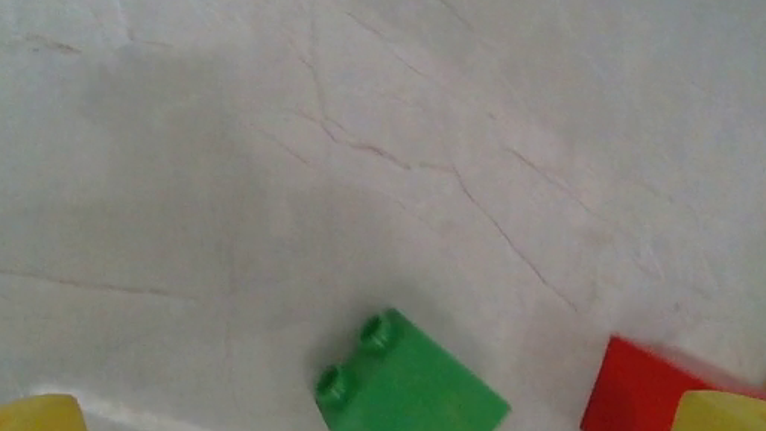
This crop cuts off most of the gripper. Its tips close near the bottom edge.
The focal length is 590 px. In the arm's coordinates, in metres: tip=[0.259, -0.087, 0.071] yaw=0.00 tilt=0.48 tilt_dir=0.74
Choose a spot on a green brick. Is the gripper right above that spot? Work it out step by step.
Green brick: at (412, 404)
Spot straight below the gripper: (294, 318)
Offset right in the picture ≈ 0.025 m
Offset up in the picture ≈ -0.020 m
Picture right, in the arm's axes = (cos(yaw), sin(yaw)) = (cos(0.00), sin(0.00)) = (1.000, 0.000)
Picture up, in the arm's axes = (-sin(yaw), cos(yaw)) = (0.000, 1.000)
Move = offset right × picture right + offset up × picture up = 0.025 × (1.000, 0.000) + (-0.020) × (0.000, 1.000) = (0.025, -0.020) m
Goal = tip + move = (0.259, -0.087) + (0.025, -0.020) = (0.284, -0.107) m
Length of the move = √(0.025² + (-0.020)²) = 0.032 m
Lined up (within 0.02 m)? 0.032 ≥ 0.02, so no
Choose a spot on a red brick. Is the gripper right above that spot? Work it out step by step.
Red brick: at (643, 404)
Spot straight below the gripper: (294, 318)
Offset right in the picture ≈ 0.094 m
Offset up in the picture ≈ -0.030 m
Picture right, in the arm's axes = (cos(yaw), sin(yaw)) = (cos(0.00), sin(0.00)) = (1.000, 0.000)
Picture up, in the arm's axes = (-sin(yaw), cos(yaw)) = (0.000, 1.000)
Move = offset right × picture right + offset up × picture up = 0.094 × (1.000, 0.000) + (-0.030) × (0.000, 1.000) = (0.094, -0.030) m
Goal = tip + move = (0.259, -0.087) + (0.094, -0.030) = (0.353, -0.117) m
Length of the move = √(0.094² + (-0.030)²) = 0.099 m
Lined up (within 0.02 m)? 0.099 ≥ 0.02, so no
